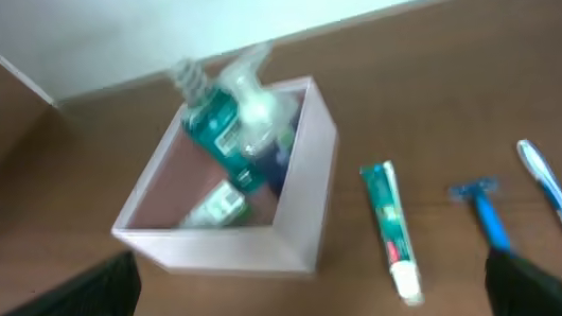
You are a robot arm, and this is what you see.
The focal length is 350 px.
real length of the toothpaste at pixel column 378, row 174? I need it in cm.
=> 14.6cm
How far does the toothpaste at pixel column 378, row 174 lie from the point of view of this shot? I need it in cm.
=> 37.0cm
Ignore everything else; how wide is the toothpaste at pixel column 378, row 174? I need it in cm.
=> 2.4cm
